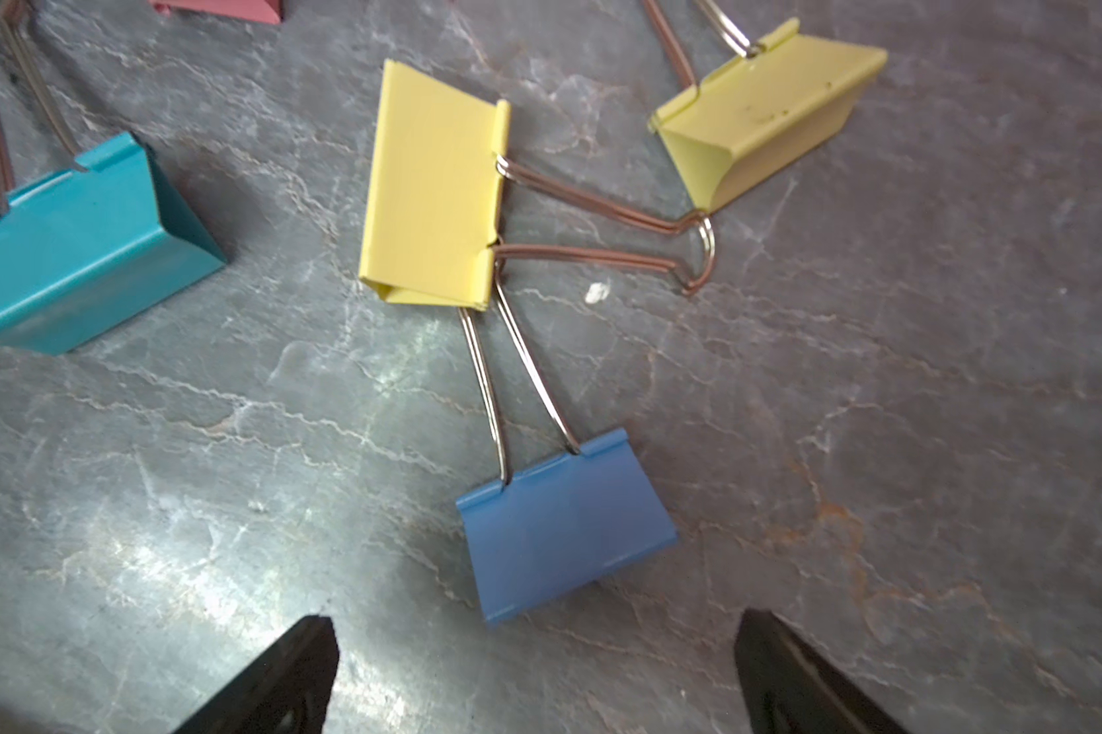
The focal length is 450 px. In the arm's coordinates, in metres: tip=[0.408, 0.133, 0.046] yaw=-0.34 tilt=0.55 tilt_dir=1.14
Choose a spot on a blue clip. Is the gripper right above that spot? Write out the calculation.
Blue clip: at (566, 525)
Going straight down, the gripper lands at: (529, 621)
Offset right in the picture ≈ 0.010 m
Offset up in the picture ≈ 0.020 m
Picture right, in the arm's axes = (cos(yaw), sin(yaw)) = (cos(-0.34), sin(-0.34)) = (0.943, -0.333)
Picture up, in the arm's axes = (-sin(yaw), cos(yaw)) = (0.333, 0.943)
Move = offset right · picture right + offset up · picture up = 0.010 · (0.943, -0.333) + 0.020 · (0.333, 0.943) = (0.016, 0.016) m
Target = tip + move = (0.408, 0.133) + (0.016, 0.016) = (0.424, 0.149) m
Length of the move = √(0.016² + 0.016²) = 0.023 m
Lined up (within 0.02 m)? 0.023 ≥ 0.02, so no
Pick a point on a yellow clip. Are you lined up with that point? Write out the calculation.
Yellow clip: at (433, 185)
Going straight down, the gripper lands at: (529, 621)
Offset right in the picture ≈ -0.026 m
Offset up in the picture ≈ 0.101 m
Picture right, in the arm's axes = (cos(yaw), sin(yaw)) = (cos(-0.34), sin(-0.34)) = (0.943, -0.333)
Picture up, in the arm's axes = (-sin(yaw), cos(yaw)) = (0.333, 0.943)
Move = offset right · picture right + offset up · picture up = -0.026 · (0.943, -0.333) + 0.101 · (0.333, 0.943) = (0.009, 0.104) m
Target = tip + move = (0.408, 0.133) + (0.009, 0.104) = (0.417, 0.237) m
Length of the move = √(0.009² + 0.104²) = 0.104 m
Lined up (within 0.02 m)? 0.104 ≥ 0.02, so no
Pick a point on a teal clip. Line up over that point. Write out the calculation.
Teal clip: at (74, 255)
Going straight down, the gripper lands at: (529, 621)
Offset right in the picture ≈ -0.110 m
Offset up in the picture ≈ 0.080 m
Picture right, in the arm's axes = (cos(yaw), sin(yaw)) = (cos(-0.34), sin(-0.34)) = (0.943, -0.333)
Picture up, in the arm's axes = (-sin(yaw), cos(yaw)) = (0.333, 0.943)
Move = offset right · picture right + offset up · picture up = -0.110 · (0.943, -0.333) + 0.080 · (0.333, 0.943) = (-0.077, 0.112) m
Target = tip + move = (0.408, 0.133) + (-0.077, 0.112) = (0.331, 0.245) m
Length of the move = √((-0.077)² + 0.112²) = 0.136 m
Lined up already (within 0.02 m)? 0.136 ≥ 0.02, so no
